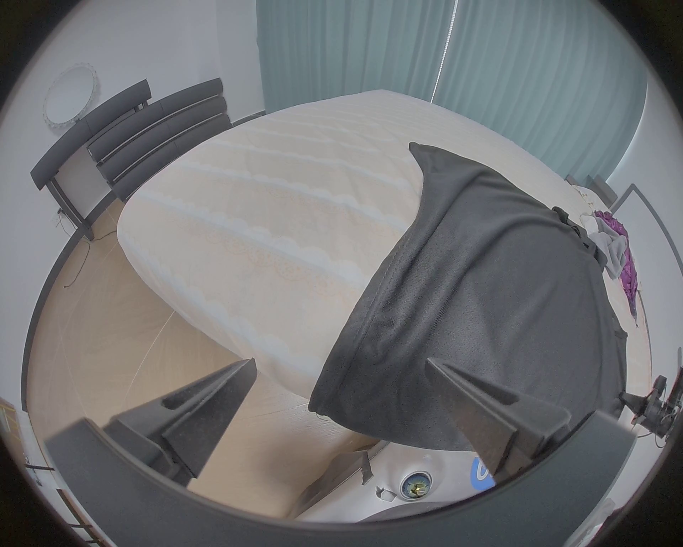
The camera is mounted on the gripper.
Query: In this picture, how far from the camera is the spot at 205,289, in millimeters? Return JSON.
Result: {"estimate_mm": 135}
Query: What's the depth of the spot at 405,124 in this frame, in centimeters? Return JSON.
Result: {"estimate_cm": 38.0}
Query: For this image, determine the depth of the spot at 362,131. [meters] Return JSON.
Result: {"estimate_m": 0.311}
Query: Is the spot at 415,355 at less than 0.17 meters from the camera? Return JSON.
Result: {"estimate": true}
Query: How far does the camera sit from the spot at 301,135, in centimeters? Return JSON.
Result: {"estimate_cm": 28.5}
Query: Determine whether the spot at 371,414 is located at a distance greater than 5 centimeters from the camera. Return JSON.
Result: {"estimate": true}
